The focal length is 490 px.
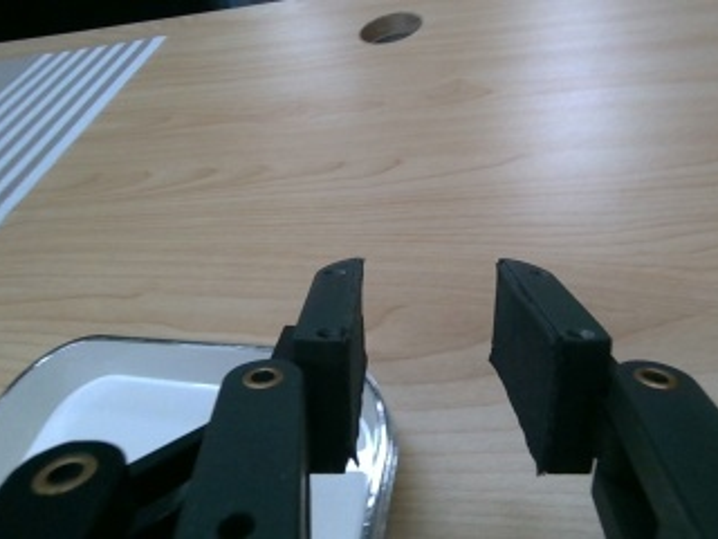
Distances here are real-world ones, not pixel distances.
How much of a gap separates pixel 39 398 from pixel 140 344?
0.161 ft

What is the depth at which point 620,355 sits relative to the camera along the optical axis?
0.553 feet

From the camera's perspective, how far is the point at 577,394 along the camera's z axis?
73mm

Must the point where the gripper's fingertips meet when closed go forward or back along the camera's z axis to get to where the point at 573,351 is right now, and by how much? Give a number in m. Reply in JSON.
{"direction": "back", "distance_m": 0.040}

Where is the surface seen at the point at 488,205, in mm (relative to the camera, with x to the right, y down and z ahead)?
(62, -31, 231)

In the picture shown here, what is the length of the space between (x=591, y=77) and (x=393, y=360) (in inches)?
8.14

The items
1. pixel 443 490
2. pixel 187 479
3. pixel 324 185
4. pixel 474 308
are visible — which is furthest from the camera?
pixel 324 185

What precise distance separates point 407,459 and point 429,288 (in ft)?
0.24

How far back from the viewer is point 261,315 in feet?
0.73

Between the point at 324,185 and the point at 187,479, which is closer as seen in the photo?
the point at 187,479

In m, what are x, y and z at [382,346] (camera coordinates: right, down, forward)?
(0.010, 0.031, 0.197)

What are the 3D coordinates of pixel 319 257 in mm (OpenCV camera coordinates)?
(-18, -6, 237)

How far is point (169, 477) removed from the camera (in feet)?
0.22

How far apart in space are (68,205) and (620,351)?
327mm

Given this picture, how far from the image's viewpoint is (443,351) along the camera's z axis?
18.8cm

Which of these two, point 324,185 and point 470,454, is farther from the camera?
point 324,185

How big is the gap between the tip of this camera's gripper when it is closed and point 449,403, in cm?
7.8

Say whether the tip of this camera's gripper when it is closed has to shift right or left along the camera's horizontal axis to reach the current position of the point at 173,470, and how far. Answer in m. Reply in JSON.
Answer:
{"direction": "left", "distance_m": 0.041}

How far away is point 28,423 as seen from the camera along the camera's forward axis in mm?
200

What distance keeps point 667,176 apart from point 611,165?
0.082 feet

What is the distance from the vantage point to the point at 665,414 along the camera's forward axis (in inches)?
2.34

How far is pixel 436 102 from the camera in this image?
0.29m

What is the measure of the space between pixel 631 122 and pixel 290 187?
184 mm

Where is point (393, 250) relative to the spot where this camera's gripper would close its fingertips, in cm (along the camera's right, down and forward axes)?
(0.1, -1.5, 11.6)

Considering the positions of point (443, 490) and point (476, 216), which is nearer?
point (443, 490)

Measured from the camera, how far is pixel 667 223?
0.648ft

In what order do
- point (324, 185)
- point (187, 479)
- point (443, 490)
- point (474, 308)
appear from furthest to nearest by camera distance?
point (324, 185), point (474, 308), point (443, 490), point (187, 479)
